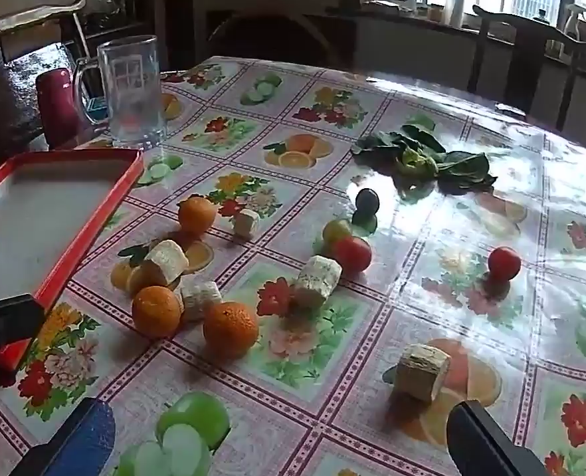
Input: which one is more distant the spot at pixel (x=434, y=249) or the spot at pixel (x=279, y=382)
Tell me briefly.
Output: The spot at pixel (x=434, y=249), by depth.
Input: what depth is the spot at pixel (x=187, y=191) at
Tell me briefly.
Output: Roughly 0.434 m from the viewpoint.
Input: Which has the lower depth value, the spot at pixel (x=543, y=18) or the spot at pixel (x=418, y=149)? Answer in a sentence.
Output: Pretty sure it's the spot at pixel (x=418, y=149).
Input: How much distance separates the camera from the spot at pixel (x=583, y=70)? Tell me briefly.
Output: Looks like 1.158 m.
Input: I'd like the distance from the camera to the spot at pixel (x=29, y=215). Tell me briefly.
Output: Maybe 0.393 m.
Input: Any idea how far the spot at pixel (x=418, y=149) is from the spot at pixel (x=279, y=382)? Tell me briefly.
Output: Approximately 0.356 m.
